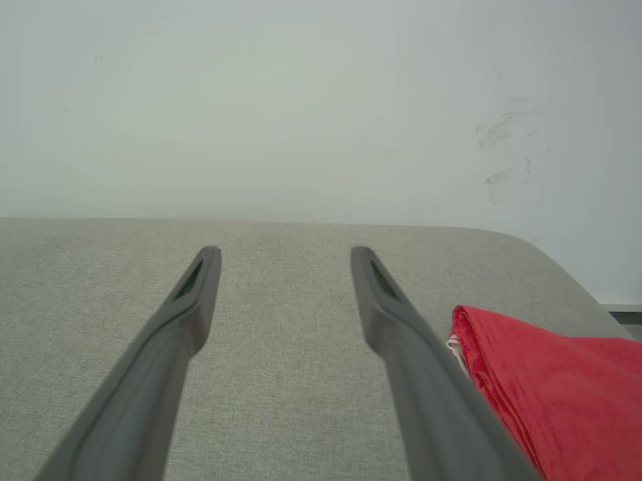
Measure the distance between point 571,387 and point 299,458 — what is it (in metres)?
0.198

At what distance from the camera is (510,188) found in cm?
68.4

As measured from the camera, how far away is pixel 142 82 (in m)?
0.576

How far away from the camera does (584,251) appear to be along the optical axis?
2.480ft

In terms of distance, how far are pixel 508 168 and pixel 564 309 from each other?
37.3 cm

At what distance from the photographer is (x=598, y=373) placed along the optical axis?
0.260 metres

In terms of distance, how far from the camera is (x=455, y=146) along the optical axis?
0.644m

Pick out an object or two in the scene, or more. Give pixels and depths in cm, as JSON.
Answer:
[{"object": "garment", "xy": [577, 387], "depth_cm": 24.6}]

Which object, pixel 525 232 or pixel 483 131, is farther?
pixel 525 232

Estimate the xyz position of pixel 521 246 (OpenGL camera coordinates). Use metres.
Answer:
(0.293, -0.008, -0.512)

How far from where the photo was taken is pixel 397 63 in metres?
0.575

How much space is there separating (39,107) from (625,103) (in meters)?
1.117

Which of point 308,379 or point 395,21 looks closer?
point 308,379

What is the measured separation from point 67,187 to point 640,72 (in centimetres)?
113.7

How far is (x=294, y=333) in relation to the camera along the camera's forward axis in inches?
12.02

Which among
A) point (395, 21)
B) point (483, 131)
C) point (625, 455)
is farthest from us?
point (483, 131)

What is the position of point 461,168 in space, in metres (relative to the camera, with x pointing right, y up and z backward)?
(0.269, 0.140, -0.664)

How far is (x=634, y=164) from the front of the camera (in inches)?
26.18
